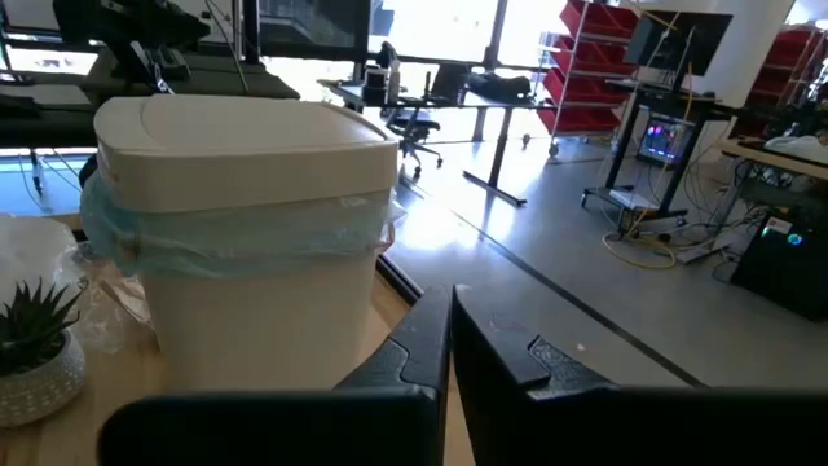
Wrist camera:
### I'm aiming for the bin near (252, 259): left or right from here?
left

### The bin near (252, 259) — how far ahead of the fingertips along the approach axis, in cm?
19.6

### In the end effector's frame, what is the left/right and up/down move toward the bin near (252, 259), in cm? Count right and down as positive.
(-13.3, 7.4)

